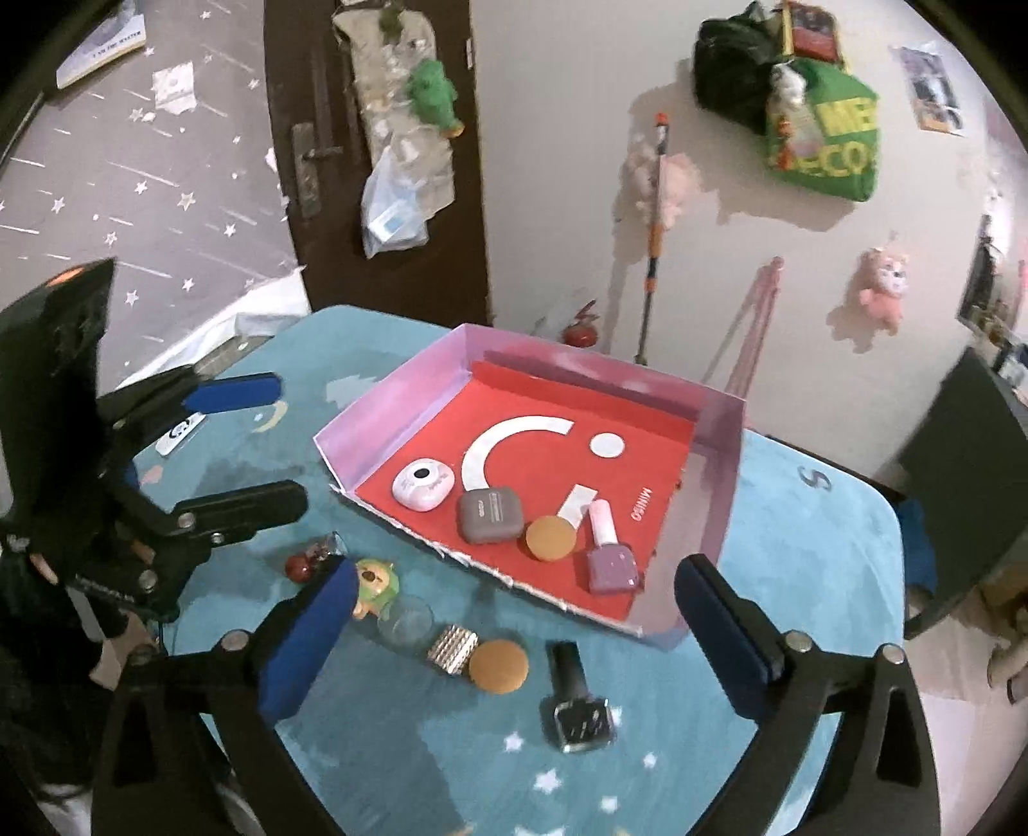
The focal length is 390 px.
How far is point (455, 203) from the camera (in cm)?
118.8
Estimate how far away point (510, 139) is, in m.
1.096
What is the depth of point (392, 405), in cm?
37.3
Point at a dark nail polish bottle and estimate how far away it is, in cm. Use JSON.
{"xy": [576, 698], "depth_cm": 20.5}
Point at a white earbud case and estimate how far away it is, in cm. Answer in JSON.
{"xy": [423, 486], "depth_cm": 31.9}
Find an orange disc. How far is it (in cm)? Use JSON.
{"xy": [498, 666], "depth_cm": 22.6}
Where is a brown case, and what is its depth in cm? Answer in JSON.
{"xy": [490, 515], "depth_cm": 30.6}
